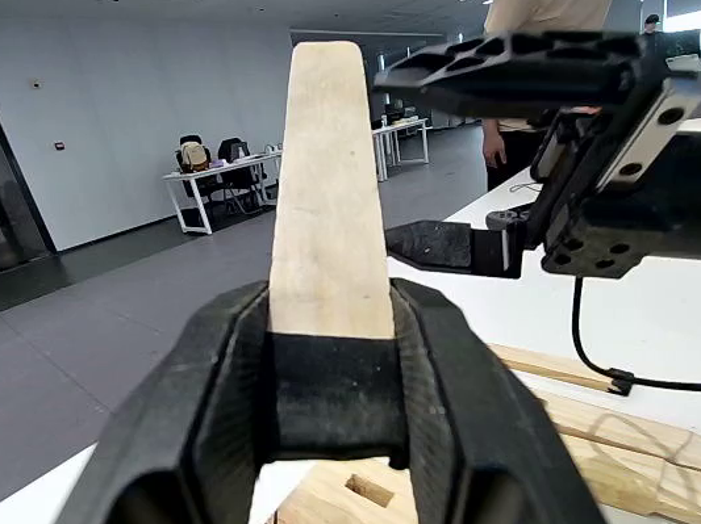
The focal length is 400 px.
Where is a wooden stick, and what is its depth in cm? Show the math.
Position in the image: (633, 482)
Endpoints: (628, 510), (642, 455)
Span in pixels = sqrt((642 - 628)**2 + (510 - 455)**2) = 57 px
True span ~ 3.9 cm
Depth = focal length * true span / span in pixels = 400 * 3.9 / 57 = 27.4 cm
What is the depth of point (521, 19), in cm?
106.6
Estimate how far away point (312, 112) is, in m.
0.12
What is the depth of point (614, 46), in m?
0.13
